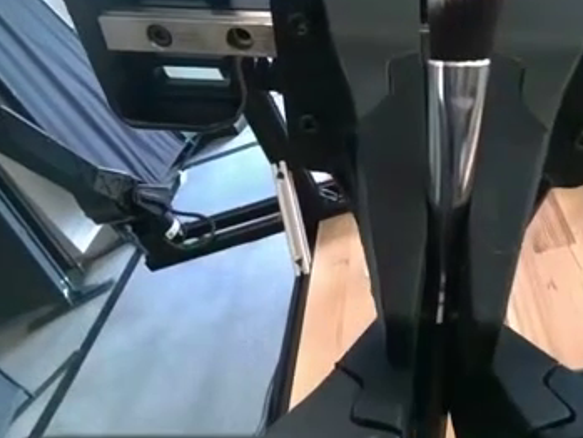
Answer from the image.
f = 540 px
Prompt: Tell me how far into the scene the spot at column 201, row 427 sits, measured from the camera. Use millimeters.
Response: Approx. 1758 millimeters

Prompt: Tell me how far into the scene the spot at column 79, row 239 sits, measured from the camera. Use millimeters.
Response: Approx. 3216 millimeters

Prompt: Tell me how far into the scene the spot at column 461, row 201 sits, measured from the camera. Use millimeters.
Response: Approx. 80 millimeters

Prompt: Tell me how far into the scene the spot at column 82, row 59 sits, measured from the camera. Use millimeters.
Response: Approx. 3184 millimeters

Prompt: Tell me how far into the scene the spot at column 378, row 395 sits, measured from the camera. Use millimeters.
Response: Approx. 65 millimeters

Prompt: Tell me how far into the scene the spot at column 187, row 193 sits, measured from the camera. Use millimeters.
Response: Approx. 3269 millimeters

